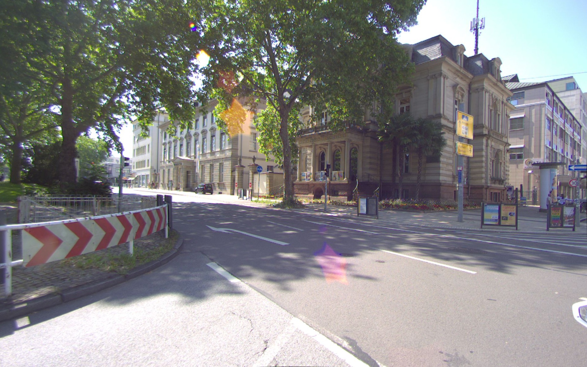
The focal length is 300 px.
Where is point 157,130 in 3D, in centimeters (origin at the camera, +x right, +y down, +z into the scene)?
(-3463, -1335, 7525)

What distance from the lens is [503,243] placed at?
843cm

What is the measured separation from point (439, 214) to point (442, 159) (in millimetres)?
9668

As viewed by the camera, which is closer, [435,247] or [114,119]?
[435,247]

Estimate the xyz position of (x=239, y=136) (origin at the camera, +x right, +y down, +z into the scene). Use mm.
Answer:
(-8397, -7058, 44615)

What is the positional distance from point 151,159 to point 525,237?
3077 inches

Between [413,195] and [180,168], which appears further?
[180,168]

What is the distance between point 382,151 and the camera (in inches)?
1139

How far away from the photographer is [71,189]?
17644mm

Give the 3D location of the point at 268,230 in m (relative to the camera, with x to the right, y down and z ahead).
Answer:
(-0.90, 1.44, 10.11)

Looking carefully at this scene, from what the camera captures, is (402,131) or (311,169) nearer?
(402,131)

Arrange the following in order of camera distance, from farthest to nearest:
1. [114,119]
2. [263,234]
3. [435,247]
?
[114,119] → [263,234] → [435,247]

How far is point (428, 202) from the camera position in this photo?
71.4 ft

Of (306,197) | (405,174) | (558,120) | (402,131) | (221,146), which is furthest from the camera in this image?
(558,120)

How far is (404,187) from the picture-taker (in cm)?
2744

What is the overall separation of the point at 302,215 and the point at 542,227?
35.3 ft

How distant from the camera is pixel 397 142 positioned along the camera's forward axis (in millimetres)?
24197

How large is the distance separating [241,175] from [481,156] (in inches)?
1134

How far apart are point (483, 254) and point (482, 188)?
25564 mm

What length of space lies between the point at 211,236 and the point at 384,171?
2276 centimetres

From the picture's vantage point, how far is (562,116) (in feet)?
189

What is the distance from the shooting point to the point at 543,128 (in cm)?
4499

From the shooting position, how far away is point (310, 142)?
30.5 m
